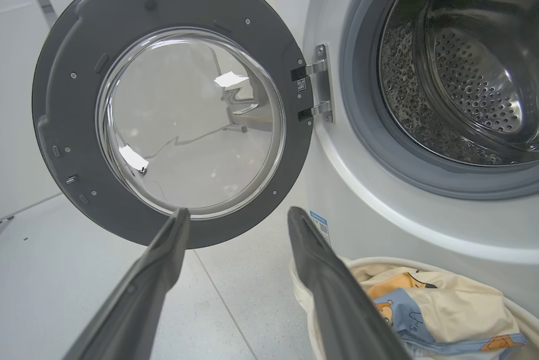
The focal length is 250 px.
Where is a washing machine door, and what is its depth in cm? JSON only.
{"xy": [70, 124], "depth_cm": 34.6}
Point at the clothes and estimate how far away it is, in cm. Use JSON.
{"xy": [424, 304], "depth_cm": 30.2}
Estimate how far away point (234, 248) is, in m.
0.868
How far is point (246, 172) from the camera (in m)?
0.471
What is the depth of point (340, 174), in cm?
51.3
